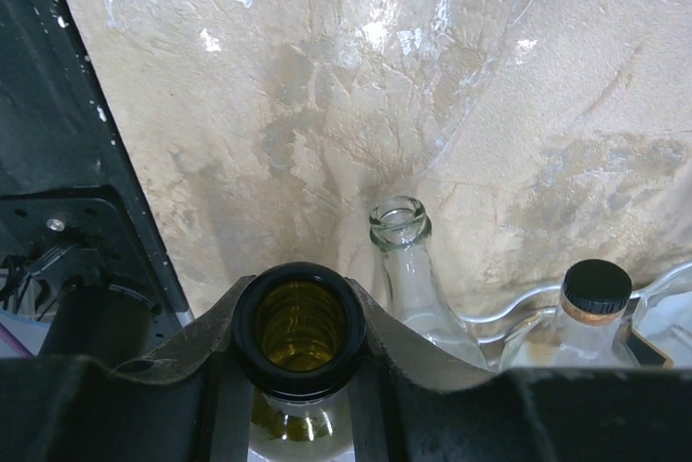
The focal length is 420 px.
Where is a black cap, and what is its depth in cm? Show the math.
Position in the image: (596, 281)
Endpoints: (590, 311), (605, 260)
Apparent span = sqrt((605 - 590)^2 + (311 - 260)^2) = 53 px
Real span ≈ 2.8 cm
Depth = focal length * real span / apparent span = 420 * 2.8 / 53 = 22.2 cm
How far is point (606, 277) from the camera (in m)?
0.210
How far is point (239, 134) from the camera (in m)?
0.211
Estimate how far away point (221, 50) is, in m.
0.179
